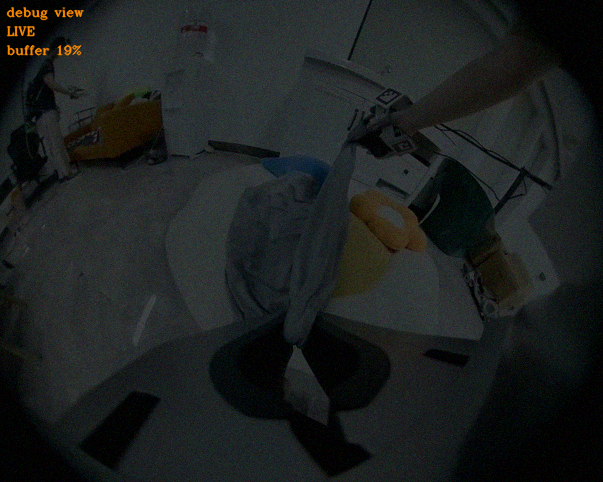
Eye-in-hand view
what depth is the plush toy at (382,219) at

17.2 inches

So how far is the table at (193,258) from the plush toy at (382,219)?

21.1 inches

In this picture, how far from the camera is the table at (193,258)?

9.6 inches

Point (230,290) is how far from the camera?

9.1 inches

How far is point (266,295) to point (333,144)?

32.4 inches

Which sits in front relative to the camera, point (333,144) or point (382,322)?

point (382,322)

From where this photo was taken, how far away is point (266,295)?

9.6 inches

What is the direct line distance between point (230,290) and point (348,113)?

35.0 inches

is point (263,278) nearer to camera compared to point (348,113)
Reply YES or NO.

YES

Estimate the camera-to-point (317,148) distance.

28.3 inches

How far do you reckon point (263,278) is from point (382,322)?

10.6 inches

